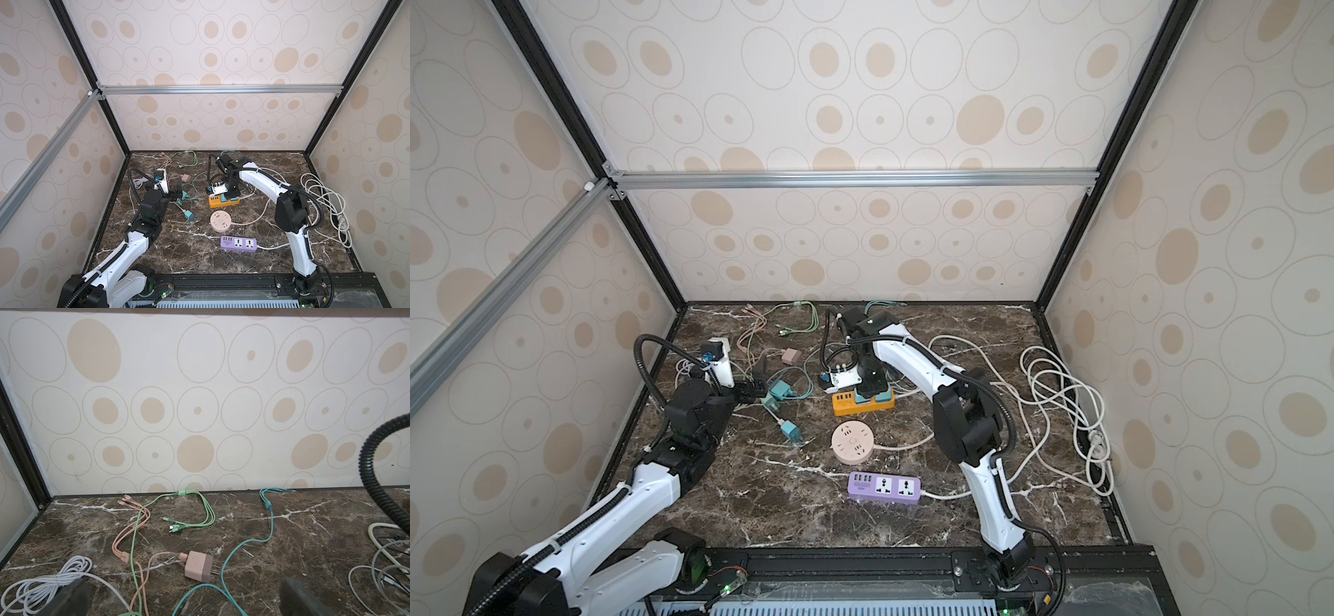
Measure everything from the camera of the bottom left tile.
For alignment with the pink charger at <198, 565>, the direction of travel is right.
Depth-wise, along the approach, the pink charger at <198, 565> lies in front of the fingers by 18.3 centimeters.
